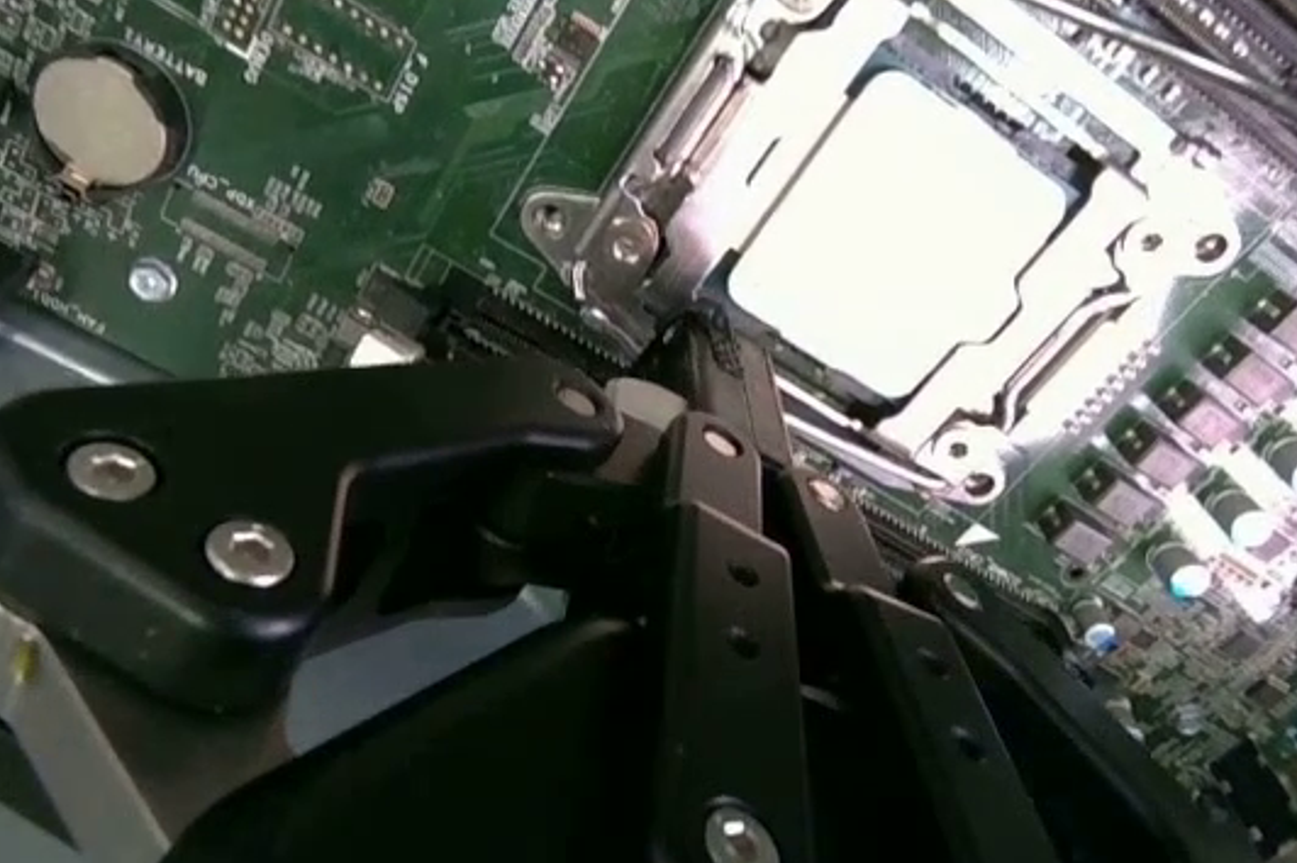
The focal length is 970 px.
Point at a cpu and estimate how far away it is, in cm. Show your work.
Pixel: (900, 227)
Edge pixels: (817, 358), (988, 130)
Apparent size = sqrt((988 - 817)^2 + (358 - 130)^2) = 285 px
Real size ≈ 4.4 cm
Distance = focal length * real size / apparent size = 970 * 4.4 / 285 = 15.0 cm
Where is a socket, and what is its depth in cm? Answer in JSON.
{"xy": [669, 181], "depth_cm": 15.1}
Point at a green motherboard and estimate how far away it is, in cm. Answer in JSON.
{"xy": [354, 8], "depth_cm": 14.4}
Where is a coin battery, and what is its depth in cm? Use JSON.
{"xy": [98, 118], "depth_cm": 14.7}
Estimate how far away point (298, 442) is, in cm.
8.7
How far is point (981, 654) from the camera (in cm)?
11.1
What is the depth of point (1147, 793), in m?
0.10
